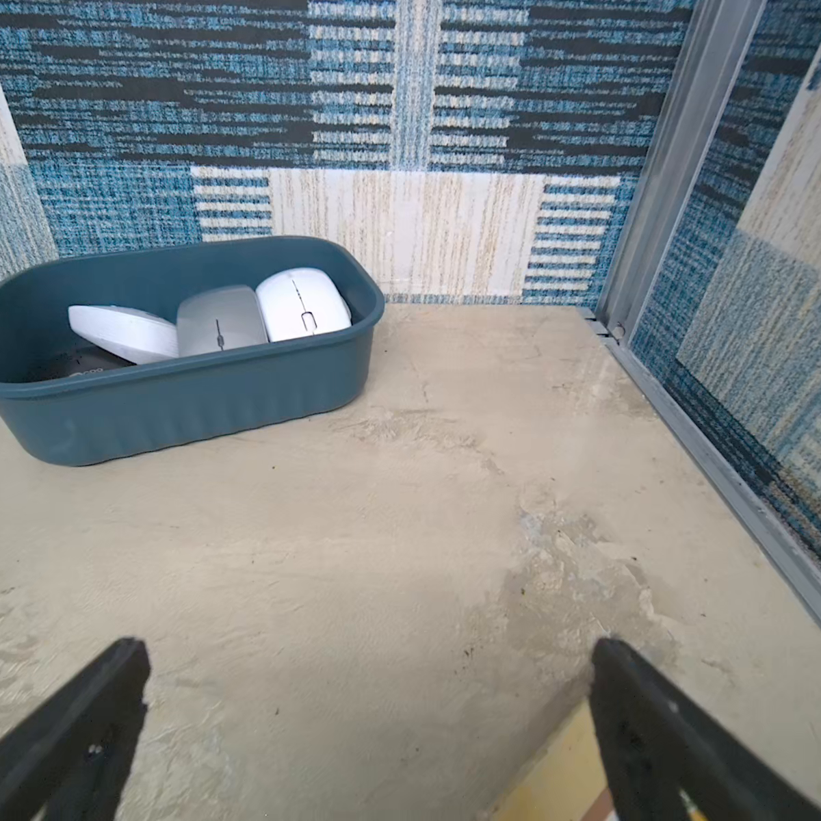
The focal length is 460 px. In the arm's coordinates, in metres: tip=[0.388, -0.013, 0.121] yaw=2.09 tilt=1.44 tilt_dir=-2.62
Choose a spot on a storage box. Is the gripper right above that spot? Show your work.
Storage box: pixel (87, 417)
Spot straight below the gripper: below the image
Error right in the image: about -0.158 m
Error up in the image: about 0.157 m
Image right, in the arm's axes = (cos(yaw), sin(yaw)) = (cos(2.09), sin(2.09)) = (-0.496, 0.868)
Image up, in the arm's axes = (-sin(yaw), cos(yaw)) = (-0.868, -0.496)
Move = error right * image right + error up * image up = -0.158 * (-0.496, 0.868) + 0.157 * (-0.868, -0.496) = (-0.058, -0.215) m
Target = tip + move = (0.388, -0.013) + (-0.058, -0.215) = (0.330, -0.228) m
Distance to move = sqrt((-0.058)^2 + (-0.215)^2) = 0.223 m
Lined up (within 0.02 m)? 0.223 >= 0.02, so no
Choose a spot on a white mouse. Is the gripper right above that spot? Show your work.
White mouse: pixel (302, 306)
Spot straight below the gripper: below the image
Error right in the image: about -0.050 m
Error up in the image: about 0.258 m
Image right, in the arm's axes = (cos(yaw), sin(yaw)) = (cos(2.09), sin(2.09)) = (-0.496, 0.868)
Image up, in the arm's axes = (-sin(yaw), cos(yaw)) = (-0.868, -0.496)
Move = error right * image right + error up * image up = -0.050 * (-0.496, 0.868) + 0.258 * (-0.868, -0.496) = (-0.199, -0.171) m
Target = tip + move = (0.388, -0.013) + (-0.199, -0.171) = (0.189, -0.184) m
Distance to move = sqrt((-0.199)^2 + (-0.171)^2) = 0.262 m
Lined up (within 0.02 m)? 0.262 >= 0.02, so no
